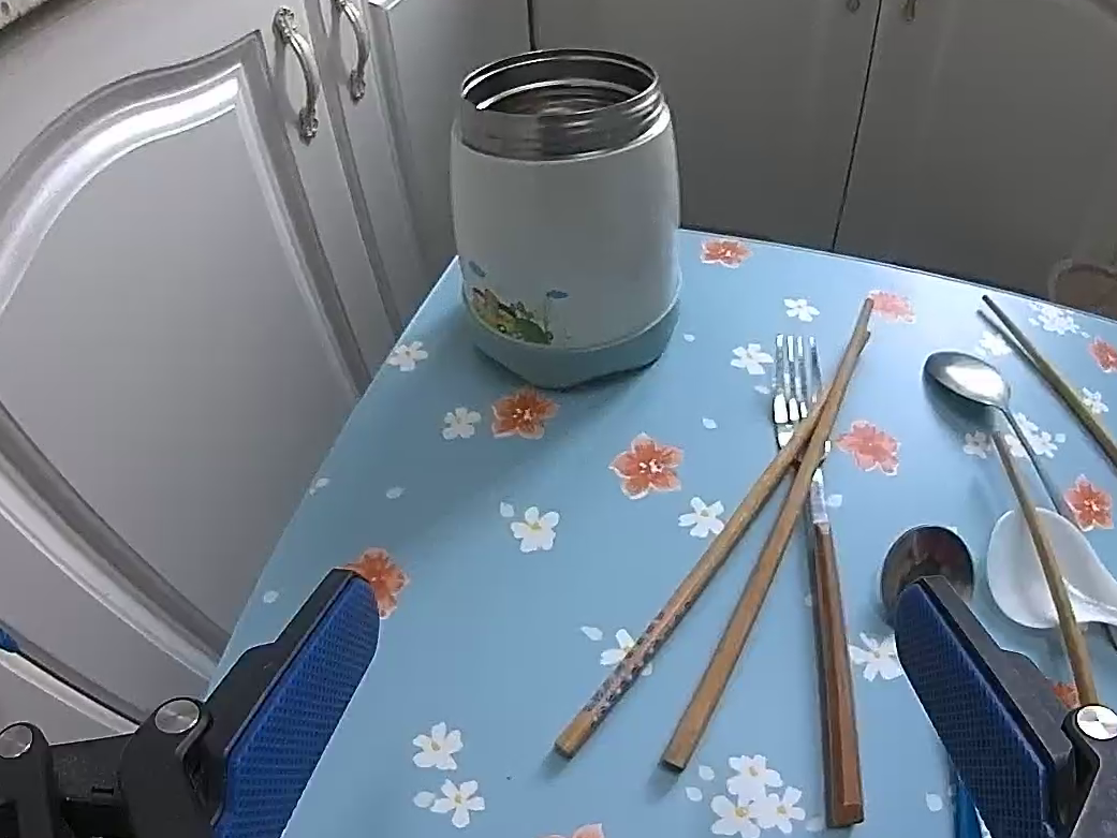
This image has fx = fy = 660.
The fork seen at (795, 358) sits 31.8 cm from the camera.
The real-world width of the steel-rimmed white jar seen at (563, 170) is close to 9.4 cm.
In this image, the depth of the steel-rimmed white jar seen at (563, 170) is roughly 22.6 cm.
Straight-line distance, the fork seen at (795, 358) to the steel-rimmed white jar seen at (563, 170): 15.2 cm.
